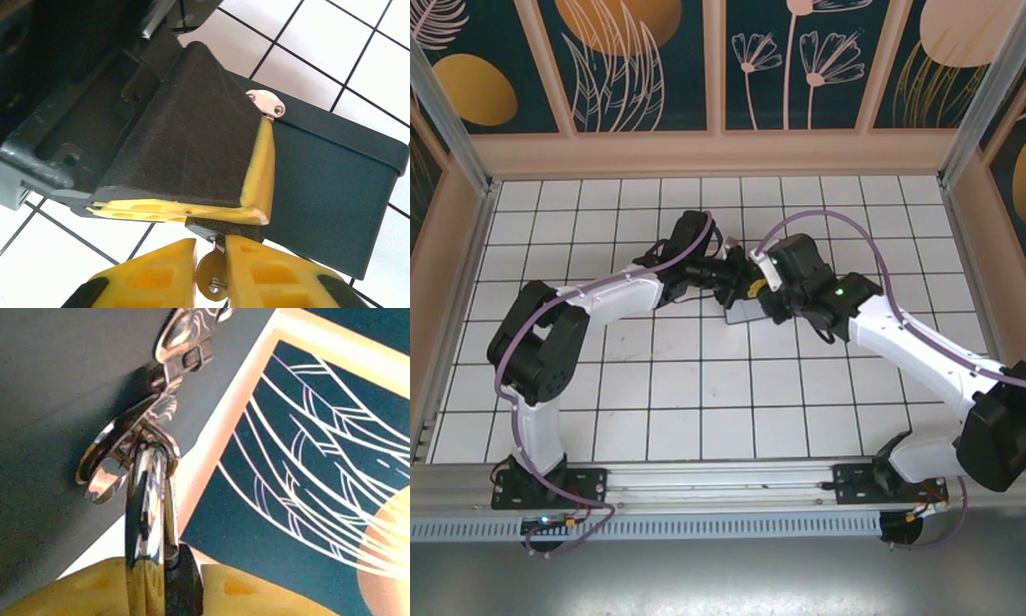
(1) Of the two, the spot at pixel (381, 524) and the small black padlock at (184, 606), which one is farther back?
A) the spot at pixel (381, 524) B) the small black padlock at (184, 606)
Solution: A
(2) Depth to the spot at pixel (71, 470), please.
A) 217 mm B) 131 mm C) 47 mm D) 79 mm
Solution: D
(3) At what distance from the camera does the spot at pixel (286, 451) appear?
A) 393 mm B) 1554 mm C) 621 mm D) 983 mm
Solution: C
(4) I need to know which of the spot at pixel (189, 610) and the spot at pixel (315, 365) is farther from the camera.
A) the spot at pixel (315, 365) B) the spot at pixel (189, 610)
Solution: A
